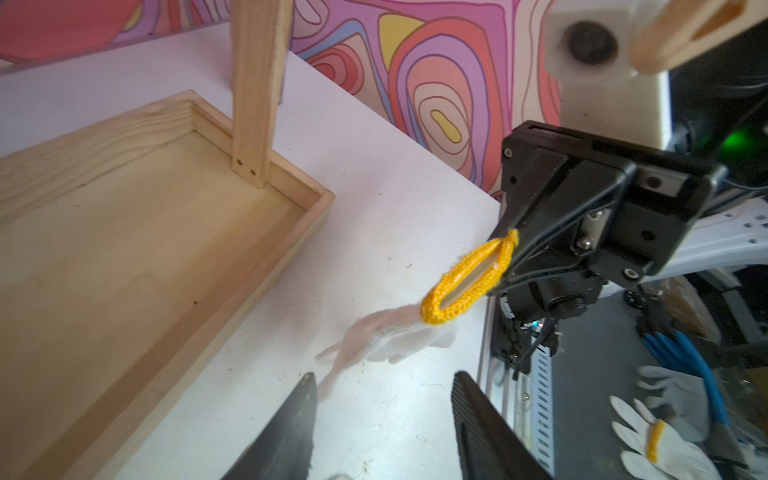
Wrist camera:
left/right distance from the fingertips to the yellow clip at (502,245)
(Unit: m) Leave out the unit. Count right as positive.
+0.062
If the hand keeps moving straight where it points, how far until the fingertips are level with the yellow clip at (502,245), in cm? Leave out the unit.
6.2
